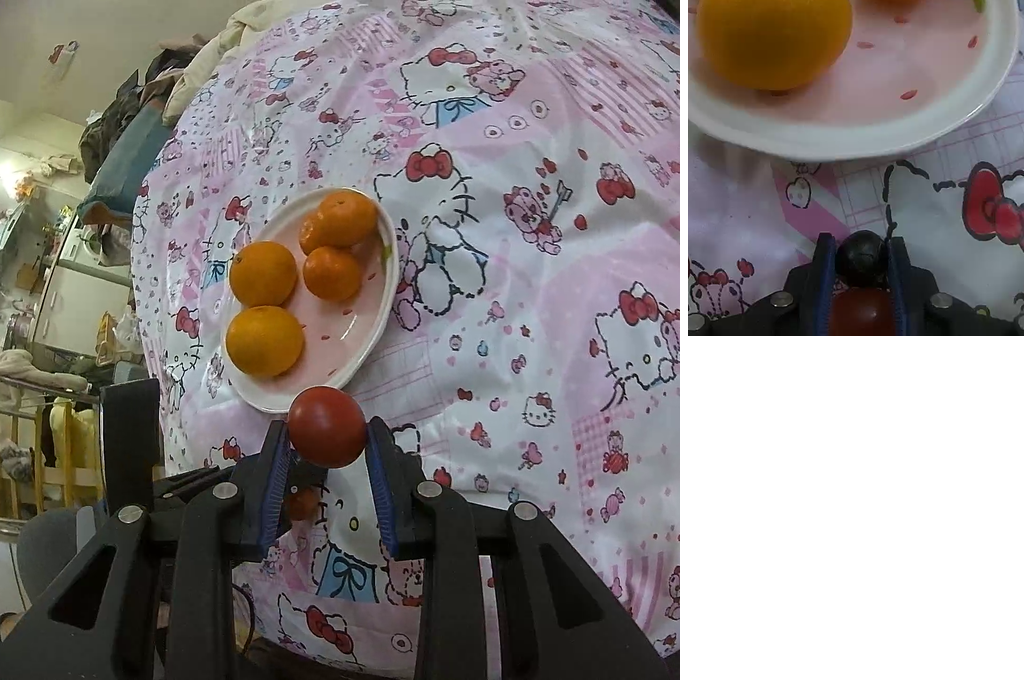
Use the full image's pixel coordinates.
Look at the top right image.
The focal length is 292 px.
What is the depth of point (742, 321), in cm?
6.6
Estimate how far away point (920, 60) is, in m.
0.136
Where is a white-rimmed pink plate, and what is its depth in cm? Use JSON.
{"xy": [953, 114], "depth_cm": 11.1}
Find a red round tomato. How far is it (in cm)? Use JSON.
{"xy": [858, 324], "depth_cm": 9.9}
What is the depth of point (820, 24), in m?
0.091
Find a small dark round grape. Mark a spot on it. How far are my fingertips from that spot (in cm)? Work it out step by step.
Where the fingertips would meet: pixel (859, 247), depth ≈ 13.1 cm
Small dark round grape: pixel (860, 258), depth ≈ 10.9 cm
Forward = object depth - fingertip depth = 10.9 - 13.1 = -2.2 cm
Right of the fingertips ≈ 0.1 cm
Down from the fingertips ≈ -0.1 cm
Straight-line distance = √(forward² + right² + down²) = √((-2.2)² + 0.1² + (-0.1)²) = 2.2 cm
